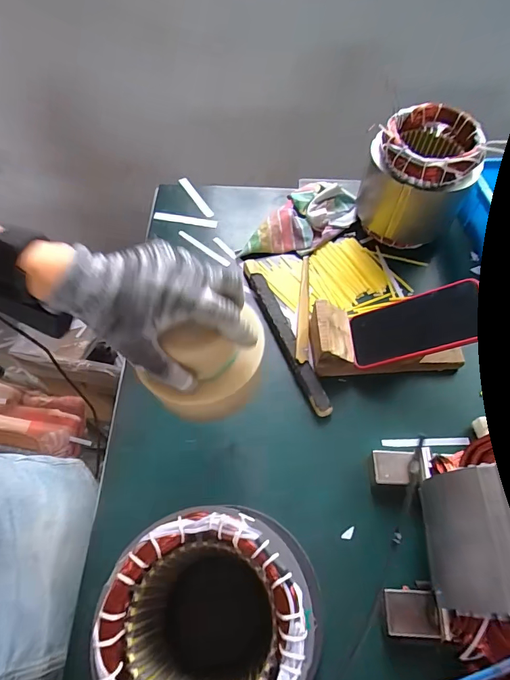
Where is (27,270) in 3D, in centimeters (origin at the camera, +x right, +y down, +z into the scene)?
(-15.7, -4.8, 28.2)

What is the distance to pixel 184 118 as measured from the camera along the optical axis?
4.322ft

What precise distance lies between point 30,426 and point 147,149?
115.3cm

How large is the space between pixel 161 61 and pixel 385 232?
86.3cm

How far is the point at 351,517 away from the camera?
46.1 cm

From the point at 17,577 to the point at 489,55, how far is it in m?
1.877

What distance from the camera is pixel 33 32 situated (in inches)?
40.63

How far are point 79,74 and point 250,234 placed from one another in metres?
0.943

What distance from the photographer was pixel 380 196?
2.228 feet

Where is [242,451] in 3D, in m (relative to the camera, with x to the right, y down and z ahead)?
(-0.015, 0.136, 0.497)

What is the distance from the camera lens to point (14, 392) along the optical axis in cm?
76.5

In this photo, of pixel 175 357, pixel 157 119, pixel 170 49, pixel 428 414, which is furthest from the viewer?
pixel 157 119

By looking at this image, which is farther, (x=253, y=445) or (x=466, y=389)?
(x=466, y=389)

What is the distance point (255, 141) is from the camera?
1506 mm

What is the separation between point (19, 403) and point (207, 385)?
0.587 m

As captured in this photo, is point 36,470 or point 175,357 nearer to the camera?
point 175,357

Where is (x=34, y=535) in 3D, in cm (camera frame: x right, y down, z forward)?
(-22.7, 20.2, 42.2)

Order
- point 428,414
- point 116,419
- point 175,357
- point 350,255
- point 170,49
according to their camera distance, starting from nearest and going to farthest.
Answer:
point 175,357, point 116,419, point 428,414, point 350,255, point 170,49

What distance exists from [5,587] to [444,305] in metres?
0.555

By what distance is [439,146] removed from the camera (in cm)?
64.1

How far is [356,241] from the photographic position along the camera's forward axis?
0.692m

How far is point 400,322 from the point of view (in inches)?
21.53
